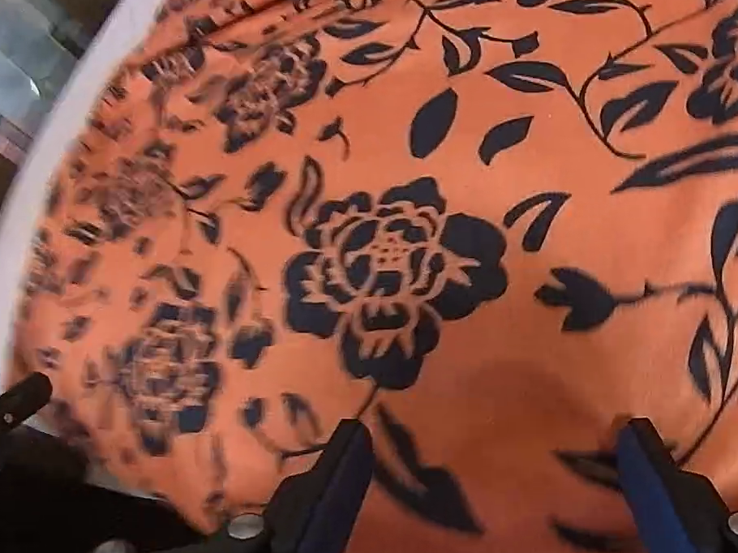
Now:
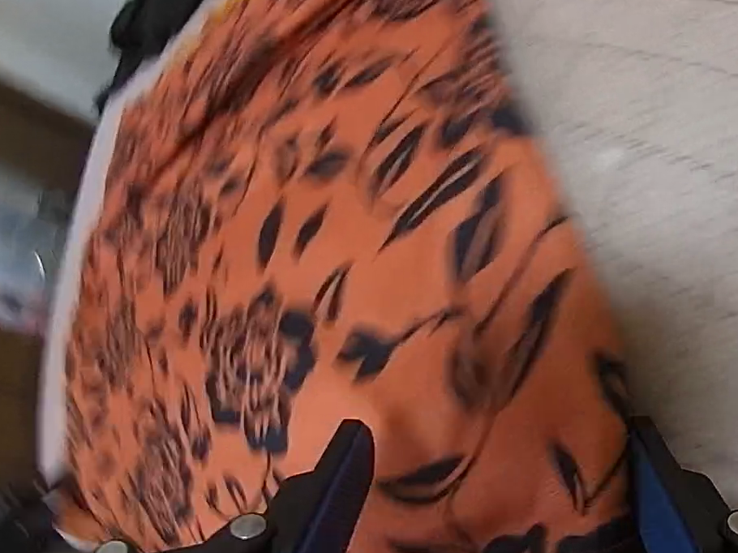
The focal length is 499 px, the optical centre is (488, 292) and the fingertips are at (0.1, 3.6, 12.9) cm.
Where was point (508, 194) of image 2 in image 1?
out of view
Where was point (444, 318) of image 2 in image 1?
[691, 292]
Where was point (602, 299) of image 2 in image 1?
out of view
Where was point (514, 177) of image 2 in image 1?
out of view
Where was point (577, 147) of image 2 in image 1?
out of view
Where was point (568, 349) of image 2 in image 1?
out of view
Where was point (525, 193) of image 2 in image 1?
out of view
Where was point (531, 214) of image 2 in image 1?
out of view
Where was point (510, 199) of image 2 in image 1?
out of view
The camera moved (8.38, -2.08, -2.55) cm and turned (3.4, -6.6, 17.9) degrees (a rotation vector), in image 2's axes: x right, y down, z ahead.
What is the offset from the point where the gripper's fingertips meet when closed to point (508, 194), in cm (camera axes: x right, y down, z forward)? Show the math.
In image 1: out of view, so can't triangulate
Depth ≈ 14.8 cm
Right of the camera = (x - centre x) · depth / focal length = (508 - 488) · 14.8 / 499 = 0.6 cm
Down from the camera = (y - centre y) · depth / focal length = (194 - 292) · 14.8 / 499 = -2.9 cm
Offset = (right, down, depth) - fingertips = (0.6, -2.9, 14.8) - (0.1, 3.6, 12.9) = (0.5, -6.5, 1.9) cm
Is that point where the fingertips would close? no
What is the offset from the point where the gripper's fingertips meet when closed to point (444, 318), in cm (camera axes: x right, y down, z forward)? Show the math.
In image 1: (691, 292)
Lens distortion: small
With the camera's turn undone = (691, 292) rotated by (-3.4, 6.6, -17.9) degrees = (754, 247)
Shift in x = 754 - 444 = 310 px
Pixels from centre = 754 - 488 = 266 px
Depth = (focal length · move right - pixels from centre · move ahead) / shift = (499 · 8.38 - 266 · (-2.55)) / 310 = (4181.62 - (-678.3)) / 310 = 4859.92 / 310 = 15.7 cm
Right of the camera = (x - centre x) · depth / focal length = (444 - 488) · 15.7 / 499 = -1.4 cm
Down from the camera = (y - centre y) · depth / focal length = (318 - 292) · 15.7 / 499 = 0.8 cm
Offset = (right, down, depth) - fingertips = (-1.4, 0.8, 15.7) - (0.1, 3.6, 12.9) = (-1.5, -2.8, 2.8) cm
Is that point where the fingertips would close? no
